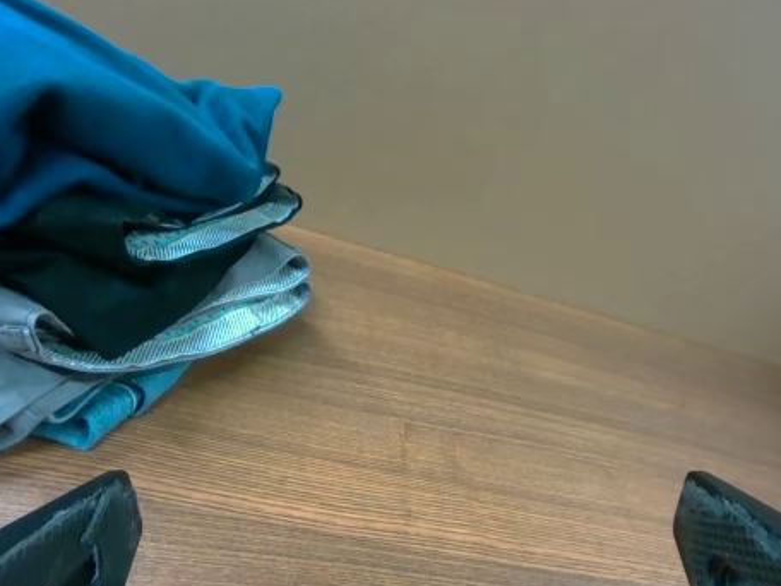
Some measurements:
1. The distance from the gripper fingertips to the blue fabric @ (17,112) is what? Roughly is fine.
Approximately 0.21 m
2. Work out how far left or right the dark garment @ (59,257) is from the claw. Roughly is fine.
Left: 0.16 m
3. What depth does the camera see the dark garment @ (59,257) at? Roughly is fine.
Approximately 0.25 m
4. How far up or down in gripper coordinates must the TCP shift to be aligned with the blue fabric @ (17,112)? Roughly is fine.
Up: 0.05 m
